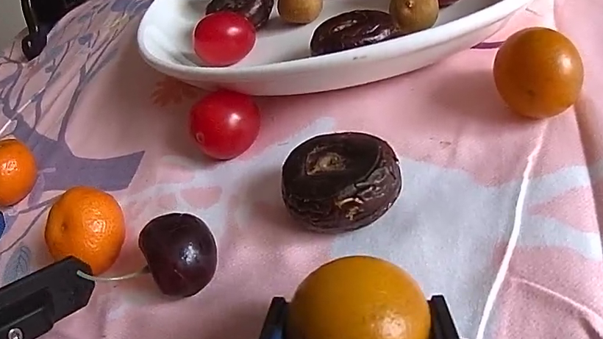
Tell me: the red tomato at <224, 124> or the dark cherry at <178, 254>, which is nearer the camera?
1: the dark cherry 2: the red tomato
1
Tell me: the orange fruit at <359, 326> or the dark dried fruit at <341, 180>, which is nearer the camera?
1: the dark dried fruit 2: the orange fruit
2
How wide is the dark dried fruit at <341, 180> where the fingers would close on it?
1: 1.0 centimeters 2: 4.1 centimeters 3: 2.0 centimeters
2
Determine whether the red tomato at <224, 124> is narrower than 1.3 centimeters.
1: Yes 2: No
2
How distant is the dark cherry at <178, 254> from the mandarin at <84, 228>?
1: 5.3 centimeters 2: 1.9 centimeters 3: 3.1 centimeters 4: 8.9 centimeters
1
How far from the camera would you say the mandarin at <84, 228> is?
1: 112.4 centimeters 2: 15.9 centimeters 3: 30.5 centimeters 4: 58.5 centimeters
2
